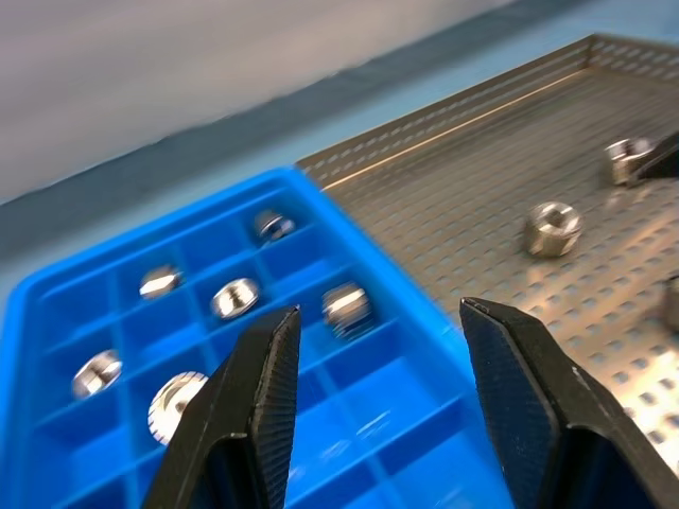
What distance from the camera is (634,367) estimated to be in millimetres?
229

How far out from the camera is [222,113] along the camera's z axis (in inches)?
24.14

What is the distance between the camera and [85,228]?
456 millimetres

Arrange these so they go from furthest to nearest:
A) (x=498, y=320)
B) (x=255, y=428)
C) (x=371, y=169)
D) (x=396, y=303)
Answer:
(x=371, y=169)
(x=396, y=303)
(x=498, y=320)
(x=255, y=428)

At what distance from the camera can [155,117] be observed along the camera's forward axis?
585mm

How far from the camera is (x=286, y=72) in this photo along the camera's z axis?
24.66 inches

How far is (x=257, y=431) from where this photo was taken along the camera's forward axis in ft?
0.212

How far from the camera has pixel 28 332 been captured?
0.881 ft

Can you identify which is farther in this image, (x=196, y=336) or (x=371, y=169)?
(x=371, y=169)

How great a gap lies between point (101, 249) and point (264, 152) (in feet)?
0.818

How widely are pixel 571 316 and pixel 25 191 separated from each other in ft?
2.159

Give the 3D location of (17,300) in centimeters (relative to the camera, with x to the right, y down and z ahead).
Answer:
(-22.3, 2.8, 28.5)

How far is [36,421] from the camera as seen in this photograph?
0.232m

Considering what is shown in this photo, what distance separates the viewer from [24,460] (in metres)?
0.212

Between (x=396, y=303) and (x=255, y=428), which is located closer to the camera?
(x=255, y=428)

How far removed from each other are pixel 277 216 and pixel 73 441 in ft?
0.659

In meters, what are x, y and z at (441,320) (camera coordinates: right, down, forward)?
(0.052, 0.031, 0.214)

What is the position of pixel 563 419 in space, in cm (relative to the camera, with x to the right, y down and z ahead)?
(3.4, 2.4, 6.2)

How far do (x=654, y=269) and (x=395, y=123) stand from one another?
0.853 feet

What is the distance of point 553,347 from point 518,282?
23.2cm

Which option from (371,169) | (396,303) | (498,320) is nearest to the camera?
(498,320)

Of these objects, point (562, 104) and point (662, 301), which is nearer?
point (662, 301)

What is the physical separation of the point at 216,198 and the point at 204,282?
77 millimetres
